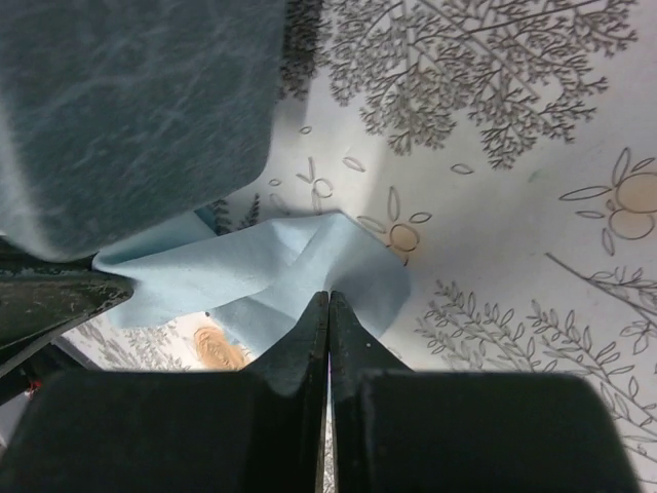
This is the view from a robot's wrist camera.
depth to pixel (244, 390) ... 3.3 cm
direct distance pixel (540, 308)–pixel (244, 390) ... 10.5 cm
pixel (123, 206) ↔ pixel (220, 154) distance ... 2.7 cm
